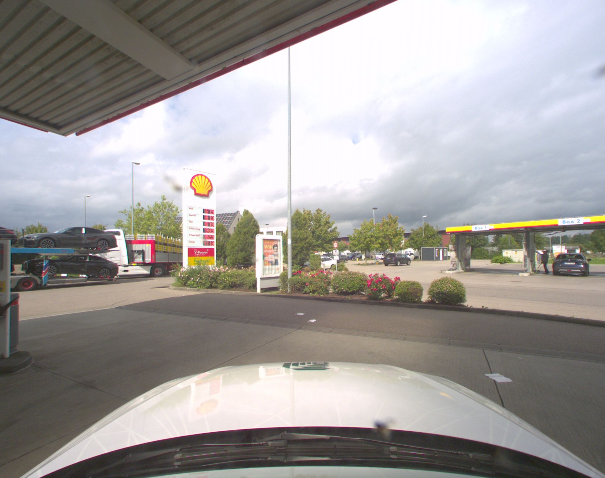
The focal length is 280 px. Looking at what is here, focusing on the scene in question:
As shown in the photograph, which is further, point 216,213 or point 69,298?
point 216,213

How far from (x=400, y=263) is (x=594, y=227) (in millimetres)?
17542

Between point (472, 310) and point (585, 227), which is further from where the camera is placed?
point (585, 227)

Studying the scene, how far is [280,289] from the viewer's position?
45.7 feet

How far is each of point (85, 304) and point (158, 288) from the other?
640cm

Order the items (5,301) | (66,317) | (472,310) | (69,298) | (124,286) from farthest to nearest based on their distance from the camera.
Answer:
(124,286), (69,298), (66,317), (472,310), (5,301)

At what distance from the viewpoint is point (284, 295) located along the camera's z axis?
11122mm

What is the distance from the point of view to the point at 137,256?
22.9 m

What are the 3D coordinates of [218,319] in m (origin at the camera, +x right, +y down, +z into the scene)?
(-2.25, 2.13, 7.44)

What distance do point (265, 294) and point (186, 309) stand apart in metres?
3.51

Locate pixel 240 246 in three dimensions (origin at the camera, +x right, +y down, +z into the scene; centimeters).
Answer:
(-713, 90, 3232)

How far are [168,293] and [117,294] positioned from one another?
8.30 feet

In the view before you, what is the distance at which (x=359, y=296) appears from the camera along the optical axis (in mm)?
10231

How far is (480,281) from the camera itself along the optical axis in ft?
55.2

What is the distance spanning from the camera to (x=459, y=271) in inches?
927

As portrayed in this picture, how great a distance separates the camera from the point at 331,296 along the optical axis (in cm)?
1030

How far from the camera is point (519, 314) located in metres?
6.91

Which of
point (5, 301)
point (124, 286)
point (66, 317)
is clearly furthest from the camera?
point (124, 286)

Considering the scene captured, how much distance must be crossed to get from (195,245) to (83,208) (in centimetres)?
4254

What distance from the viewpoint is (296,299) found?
1062 centimetres

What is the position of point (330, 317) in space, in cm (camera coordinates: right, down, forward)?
(72, 198, 713)

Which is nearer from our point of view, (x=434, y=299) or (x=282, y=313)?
(x=282, y=313)

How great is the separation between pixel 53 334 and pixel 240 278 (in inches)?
324
